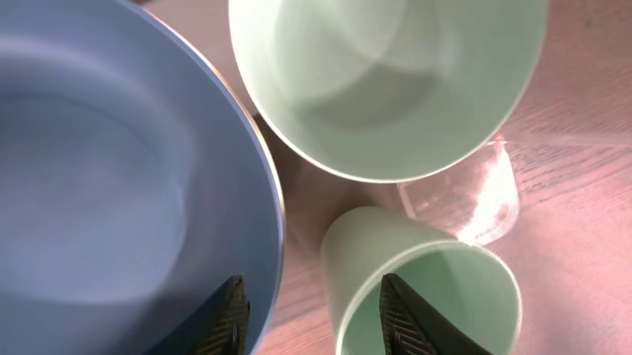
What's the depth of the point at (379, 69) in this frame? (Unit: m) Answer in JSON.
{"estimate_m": 0.164}
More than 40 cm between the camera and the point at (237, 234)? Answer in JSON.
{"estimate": false}
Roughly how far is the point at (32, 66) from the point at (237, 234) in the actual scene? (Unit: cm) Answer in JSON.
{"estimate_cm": 10.7}
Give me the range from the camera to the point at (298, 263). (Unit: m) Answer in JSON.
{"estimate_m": 0.209}
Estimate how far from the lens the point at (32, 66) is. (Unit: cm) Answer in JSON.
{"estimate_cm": 12.7}
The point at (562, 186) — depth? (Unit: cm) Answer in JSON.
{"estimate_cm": 23.1}
